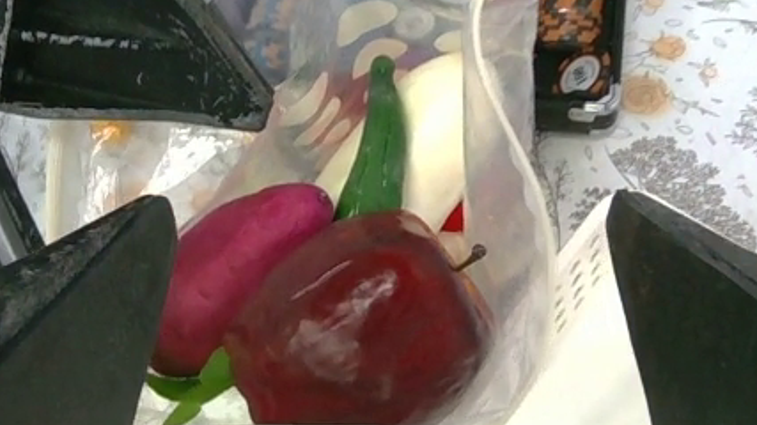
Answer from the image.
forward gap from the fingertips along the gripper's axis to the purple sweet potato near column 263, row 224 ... 7.0cm
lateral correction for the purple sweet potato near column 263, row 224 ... left
